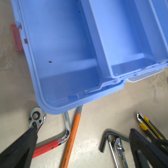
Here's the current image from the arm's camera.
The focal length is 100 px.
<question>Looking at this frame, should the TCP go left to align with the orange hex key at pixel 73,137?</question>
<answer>yes</answer>
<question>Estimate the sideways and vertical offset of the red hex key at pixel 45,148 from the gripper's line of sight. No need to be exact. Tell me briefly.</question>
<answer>Correction is 61 mm left and 83 mm down.</answer>
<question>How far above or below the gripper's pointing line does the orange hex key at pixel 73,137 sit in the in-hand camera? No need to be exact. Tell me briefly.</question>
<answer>Moving 88 mm down aligns it.</answer>
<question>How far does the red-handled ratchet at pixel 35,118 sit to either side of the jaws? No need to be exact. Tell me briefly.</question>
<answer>About 74 mm left.</answer>
